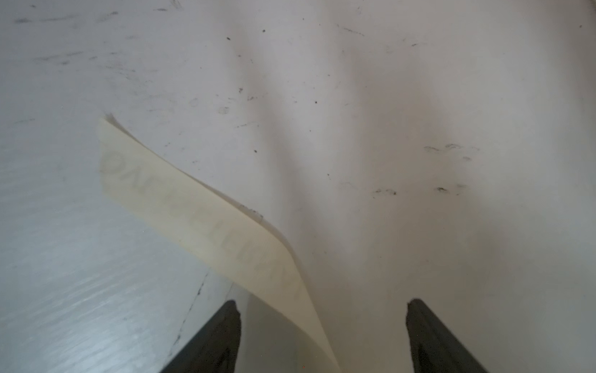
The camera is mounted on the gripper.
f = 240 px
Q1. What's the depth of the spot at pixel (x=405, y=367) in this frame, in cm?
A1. 11.8 centimeters

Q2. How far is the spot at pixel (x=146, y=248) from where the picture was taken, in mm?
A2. 113 millimeters

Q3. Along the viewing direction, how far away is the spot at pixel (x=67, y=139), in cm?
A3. 11.6 centimeters

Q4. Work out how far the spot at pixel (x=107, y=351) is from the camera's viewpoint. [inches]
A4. 4.1 inches

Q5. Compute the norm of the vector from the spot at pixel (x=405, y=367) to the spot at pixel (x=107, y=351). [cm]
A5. 12.9 centimeters

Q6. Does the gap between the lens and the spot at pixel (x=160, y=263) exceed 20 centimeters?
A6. no

